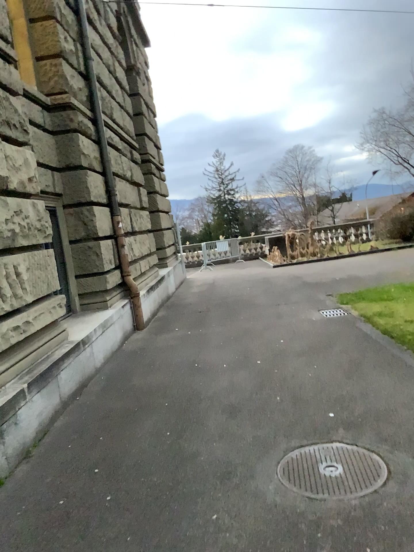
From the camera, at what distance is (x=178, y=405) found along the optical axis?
407 cm

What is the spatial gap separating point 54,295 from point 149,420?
5.78ft

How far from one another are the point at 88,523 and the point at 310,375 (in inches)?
102

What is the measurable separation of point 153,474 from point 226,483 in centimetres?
50

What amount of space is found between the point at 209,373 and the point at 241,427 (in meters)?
1.43

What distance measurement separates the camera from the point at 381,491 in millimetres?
2500

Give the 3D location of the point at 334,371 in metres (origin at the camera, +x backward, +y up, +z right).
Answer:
(-4.50, -0.99, 1.26)

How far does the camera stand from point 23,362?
153 inches

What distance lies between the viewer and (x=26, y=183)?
14.4 ft

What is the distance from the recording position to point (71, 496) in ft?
9.10

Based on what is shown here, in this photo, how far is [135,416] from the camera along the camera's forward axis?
3.91 meters

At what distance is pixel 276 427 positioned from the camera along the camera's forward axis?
345 cm

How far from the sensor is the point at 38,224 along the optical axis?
15.0 ft

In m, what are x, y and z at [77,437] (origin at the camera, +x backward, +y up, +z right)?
(-3.58, -1.31, -1.00)

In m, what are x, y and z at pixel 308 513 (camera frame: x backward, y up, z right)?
(-2.38, -1.26, 0.53)

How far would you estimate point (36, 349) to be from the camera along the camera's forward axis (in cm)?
415
